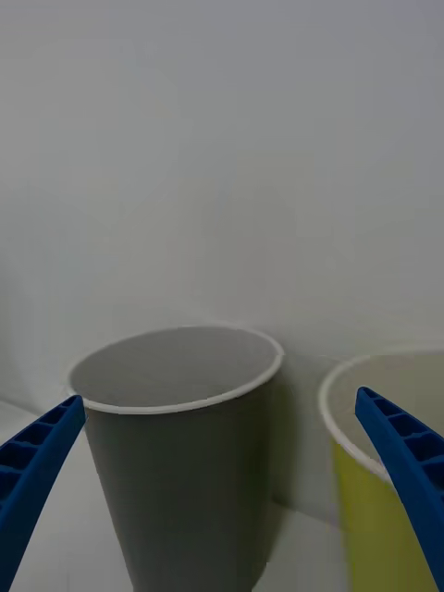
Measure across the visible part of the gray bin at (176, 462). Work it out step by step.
Real size ~ 15.8 cm
Edges: (93, 459), (269, 459)
Apparent size = 269 - 93 = 176 px
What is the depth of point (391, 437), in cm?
11.6
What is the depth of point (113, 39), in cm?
42.9
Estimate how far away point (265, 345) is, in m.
0.38
